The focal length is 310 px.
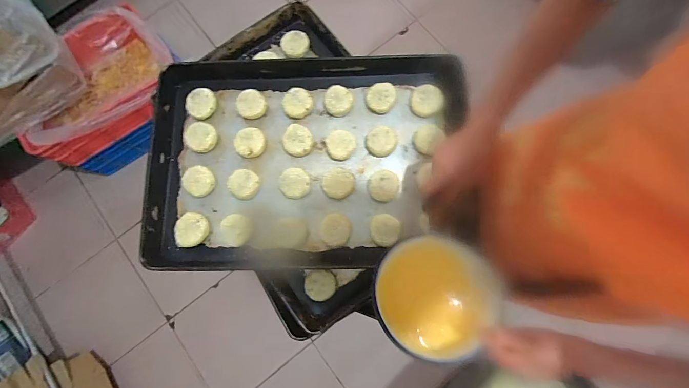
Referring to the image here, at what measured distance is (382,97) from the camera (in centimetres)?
61.5

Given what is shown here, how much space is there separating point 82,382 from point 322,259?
117.5cm

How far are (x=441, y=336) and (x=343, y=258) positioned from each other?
0.22 metres

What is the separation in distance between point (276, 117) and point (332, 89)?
130 millimetres

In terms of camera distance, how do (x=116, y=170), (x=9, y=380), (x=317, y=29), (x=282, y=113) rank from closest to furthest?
(x=282, y=113) < (x=317, y=29) < (x=9, y=380) < (x=116, y=170)

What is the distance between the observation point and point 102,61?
120.5 centimetres

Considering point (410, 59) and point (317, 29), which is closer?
point (410, 59)

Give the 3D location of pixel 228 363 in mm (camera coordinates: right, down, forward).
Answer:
(-512, 748, 1378)

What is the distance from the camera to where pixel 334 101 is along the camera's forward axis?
0.62 meters

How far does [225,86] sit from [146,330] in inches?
49.27

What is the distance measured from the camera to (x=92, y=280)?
4.315ft

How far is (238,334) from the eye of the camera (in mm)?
1455

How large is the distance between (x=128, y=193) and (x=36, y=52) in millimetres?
591

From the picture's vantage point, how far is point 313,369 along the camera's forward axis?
4.628 ft

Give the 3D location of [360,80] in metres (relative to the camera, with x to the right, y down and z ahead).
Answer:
(0.033, -0.238, 0.652)

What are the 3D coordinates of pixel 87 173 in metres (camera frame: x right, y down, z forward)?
(-1.095, -0.089, 1.328)

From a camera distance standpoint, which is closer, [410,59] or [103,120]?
[410,59]

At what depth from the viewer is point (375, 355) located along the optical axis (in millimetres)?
1282

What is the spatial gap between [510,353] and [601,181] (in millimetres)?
197

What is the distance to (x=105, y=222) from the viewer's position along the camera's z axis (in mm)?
1352

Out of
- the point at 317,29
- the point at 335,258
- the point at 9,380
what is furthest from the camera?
the point at 9,380

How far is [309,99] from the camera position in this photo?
24.62 inches

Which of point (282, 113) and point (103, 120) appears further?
point (103, 120)
